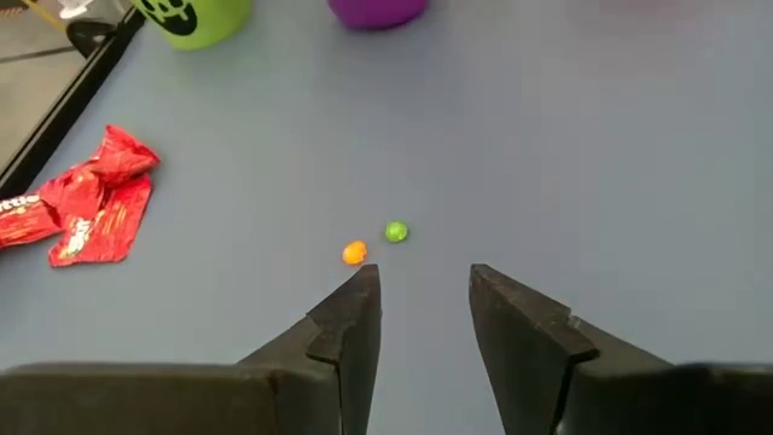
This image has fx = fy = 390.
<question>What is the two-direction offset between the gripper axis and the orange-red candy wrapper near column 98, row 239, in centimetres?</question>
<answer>24.7 centimetres to the left, then 6.6 centimetres down.</answer>
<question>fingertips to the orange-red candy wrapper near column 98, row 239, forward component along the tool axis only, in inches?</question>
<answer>~7.6 inches.</answer>
